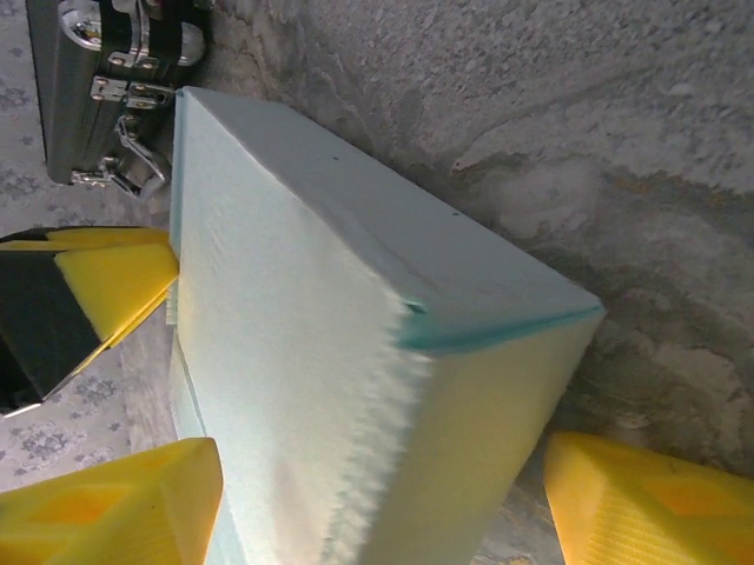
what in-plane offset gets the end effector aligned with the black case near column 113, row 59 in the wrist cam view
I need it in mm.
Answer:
left 132 millimetres, then up 76 millimetres
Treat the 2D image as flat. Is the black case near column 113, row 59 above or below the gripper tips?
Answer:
above
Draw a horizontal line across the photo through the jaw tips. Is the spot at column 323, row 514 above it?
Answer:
no
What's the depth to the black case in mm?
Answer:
approx. 227 millimetres
